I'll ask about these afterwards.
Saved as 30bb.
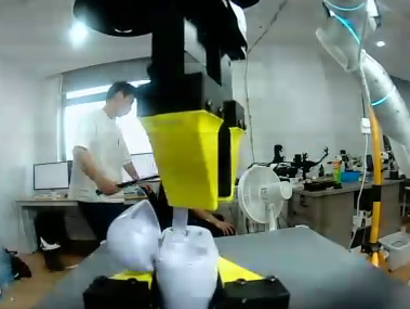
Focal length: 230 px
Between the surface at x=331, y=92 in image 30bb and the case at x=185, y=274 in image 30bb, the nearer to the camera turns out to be the case at x=185, y=274 in image 30bb.
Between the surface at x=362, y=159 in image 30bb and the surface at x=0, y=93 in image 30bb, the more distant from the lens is the surface at x=362, y=159 in image 30bb.
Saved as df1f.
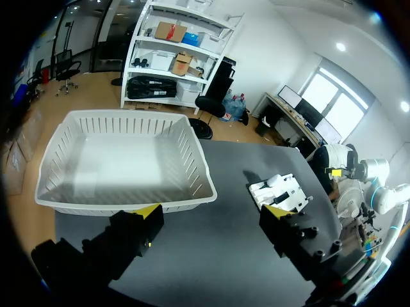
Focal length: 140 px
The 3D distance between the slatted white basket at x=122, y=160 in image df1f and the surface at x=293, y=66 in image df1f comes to 12 ft.
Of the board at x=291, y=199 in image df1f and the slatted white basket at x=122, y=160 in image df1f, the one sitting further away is the board.
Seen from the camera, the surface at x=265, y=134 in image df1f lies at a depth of 9 ft.
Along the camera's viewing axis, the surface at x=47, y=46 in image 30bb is 7 ft out.
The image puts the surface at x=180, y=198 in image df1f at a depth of 1 ft.
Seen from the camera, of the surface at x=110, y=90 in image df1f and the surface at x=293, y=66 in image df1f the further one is the surface at x=293, y=66 in image df1f.
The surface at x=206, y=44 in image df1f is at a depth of 4 ft.
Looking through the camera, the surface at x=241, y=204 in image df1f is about 1 ft away.
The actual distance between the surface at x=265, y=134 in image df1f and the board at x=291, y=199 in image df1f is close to 8 ft.
